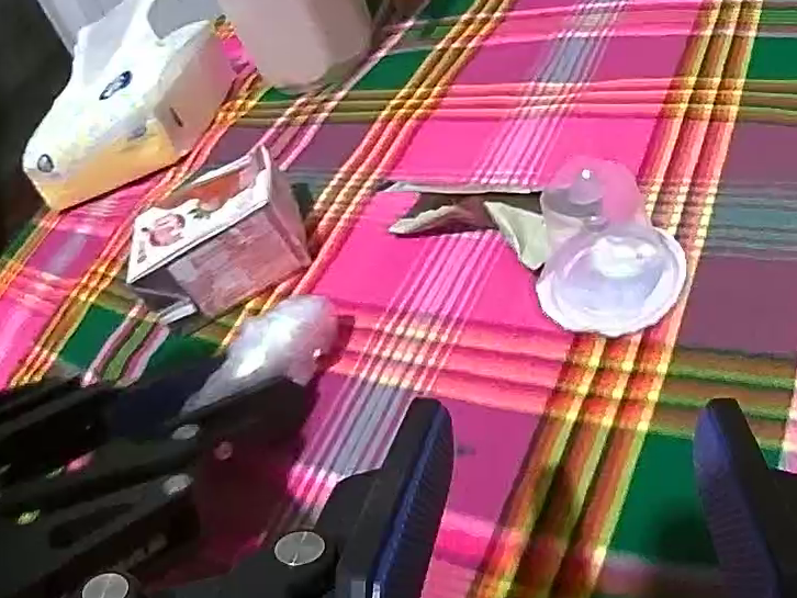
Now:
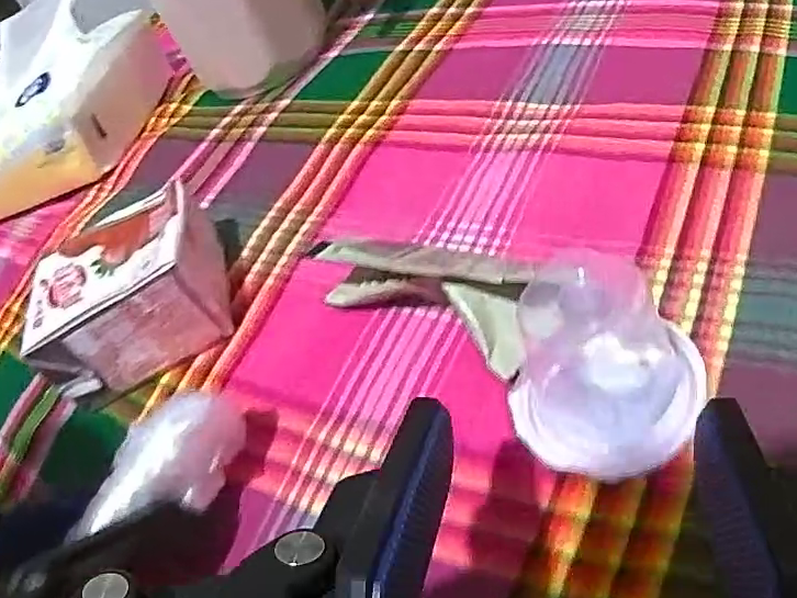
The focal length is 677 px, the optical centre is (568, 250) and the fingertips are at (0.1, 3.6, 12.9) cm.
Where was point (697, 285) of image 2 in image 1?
[680, 202]
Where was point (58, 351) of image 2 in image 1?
[162, 278]
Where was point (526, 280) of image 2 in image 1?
[549, 189]
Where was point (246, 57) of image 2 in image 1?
[307, 57]
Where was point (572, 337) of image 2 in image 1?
[585, 240]
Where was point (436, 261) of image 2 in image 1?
[480, 187]
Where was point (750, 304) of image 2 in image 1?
[721, 213]
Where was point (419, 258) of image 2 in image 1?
[467, 187]
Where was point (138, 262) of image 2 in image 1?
[234, 205]
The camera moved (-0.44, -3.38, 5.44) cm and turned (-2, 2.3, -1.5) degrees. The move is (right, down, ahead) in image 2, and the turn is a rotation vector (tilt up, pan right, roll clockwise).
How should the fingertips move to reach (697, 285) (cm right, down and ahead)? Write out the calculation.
In image 1: (680, 202)
Lens distortion: small
Corrected for the turn = (680, 202) rotated by (2, -2.3, 1.5) degrees = (654, 181)
Parallax in y = 181 − 285 = -104 px
Pixels from centre = 181 − 250 = -69 px
Depth = (focal length × move down − pixels from centre × move ahead) / parallax = (677 × (-3.38) − (-69) × 5.44) / (-104) = (-2288.26 − (-375.36)) / (-104) = -1912.9 / (-104) = 18.4 cm
Right of the camera = (x − centre x) × depth / focal length = (697 − 568) × 18.4 / 677 = 3.5 cm
Down from the camera = (y − centre y) × depth / focal length = (285 − 250) × 18.4 / 677 = 1.0 cm
From the fingertips = (right, down, depth) − fingertips = (3.5, 1.0, 18.4) − (0.1, 3.6, 12.9) = (3.4, -2.6, 5.5) cm
Between the fingers? no
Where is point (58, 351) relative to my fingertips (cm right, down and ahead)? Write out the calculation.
In image 1: (162, 278)
Lens distortion: too large to triangulate
Estimated depth ≈ 17.2 cm
Right of the camera ≈ -16.5 cm
Down from the camera ≈ 3.3 cm
From the fingertips = (right, down, depth) − fingertips = (-16.5, 3.3, 17.2) − (0.1, 3.6, 12.9) = (-16.6, -0.3, 4.3) cm
Between the fingers? no
